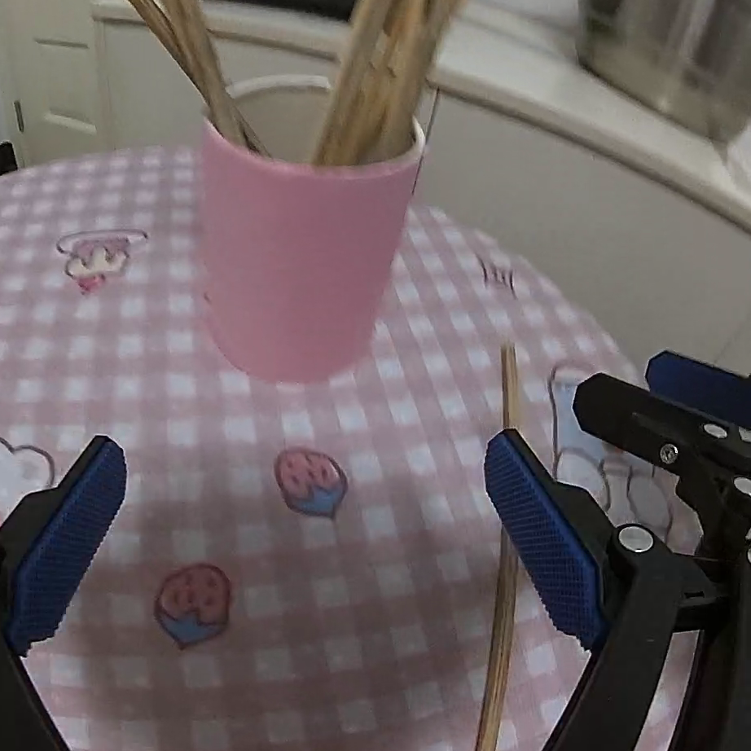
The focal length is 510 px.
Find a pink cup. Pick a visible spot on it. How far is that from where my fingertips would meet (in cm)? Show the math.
Where the fingertips would meet: at (306, 433), depth: about 13.1 cm
Pink cup: at (300, 242), depth: about 16.4 cm
Ahead = object depth - fingertip depth = 16.4 - 13.1 = 3.3 cm
Right of the fingertips: about -0.2 cm
Down from the fingertips: about -5.4 cm
Total distance = sqrt(ahead^2 + right^2 + down^2) = sqrt(3.3^2 + (-0.2)^2 + (-5.4)^2) = 6.3 cm
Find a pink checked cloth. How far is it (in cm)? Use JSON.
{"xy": [259, 673], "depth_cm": 13.3}
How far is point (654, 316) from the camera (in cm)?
40.3
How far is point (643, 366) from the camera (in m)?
0.435
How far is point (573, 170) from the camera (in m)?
0.370
